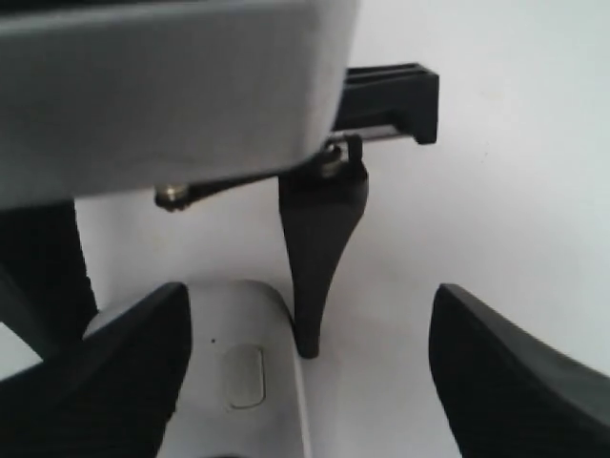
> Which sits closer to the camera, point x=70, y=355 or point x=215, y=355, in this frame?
point x=70, y=355
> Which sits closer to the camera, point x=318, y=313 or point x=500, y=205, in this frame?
point x=318, y=313
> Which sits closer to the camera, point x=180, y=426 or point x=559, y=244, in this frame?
point x=180, y=426
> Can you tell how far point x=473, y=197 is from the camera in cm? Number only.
20.1
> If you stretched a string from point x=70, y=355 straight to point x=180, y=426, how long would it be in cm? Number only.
7.1
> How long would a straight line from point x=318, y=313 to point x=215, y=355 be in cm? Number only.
3.5
